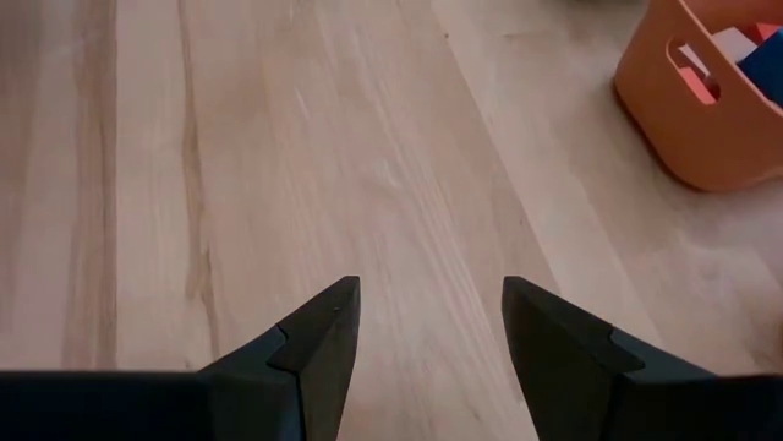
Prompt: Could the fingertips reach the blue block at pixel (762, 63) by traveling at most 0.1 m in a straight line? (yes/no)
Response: No

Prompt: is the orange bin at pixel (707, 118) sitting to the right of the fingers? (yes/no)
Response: Yes

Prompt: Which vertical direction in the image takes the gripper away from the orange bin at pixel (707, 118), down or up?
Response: Down

